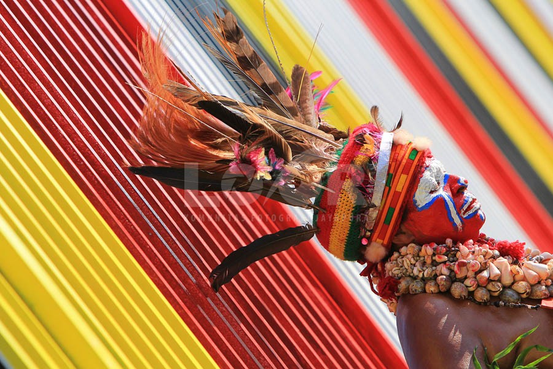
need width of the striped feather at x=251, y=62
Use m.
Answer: 0.037
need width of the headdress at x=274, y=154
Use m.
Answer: 0.391
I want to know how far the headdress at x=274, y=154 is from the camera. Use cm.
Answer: 130.0
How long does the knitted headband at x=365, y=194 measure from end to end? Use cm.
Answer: 22.1
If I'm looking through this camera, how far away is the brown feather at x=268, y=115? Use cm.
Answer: 133.6
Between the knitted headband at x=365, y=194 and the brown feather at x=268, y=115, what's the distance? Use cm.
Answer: 20.7
